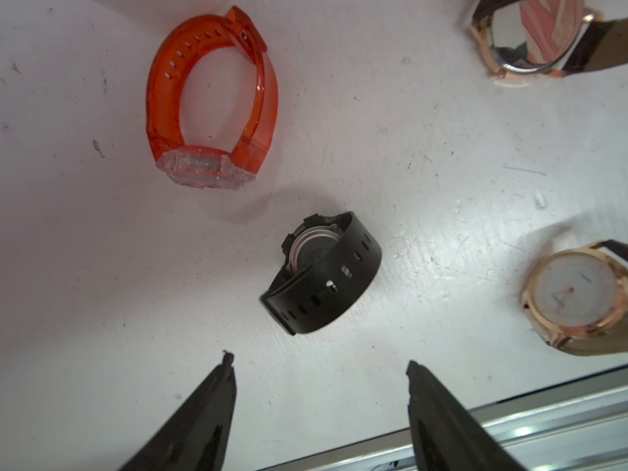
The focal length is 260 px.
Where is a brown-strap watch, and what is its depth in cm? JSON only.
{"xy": [605, 296], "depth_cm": 11.2}
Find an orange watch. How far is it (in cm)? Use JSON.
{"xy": [197, 165], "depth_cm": 12.0}
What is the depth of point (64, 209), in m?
0.170
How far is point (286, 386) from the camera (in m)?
0.178
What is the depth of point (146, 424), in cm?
19.9
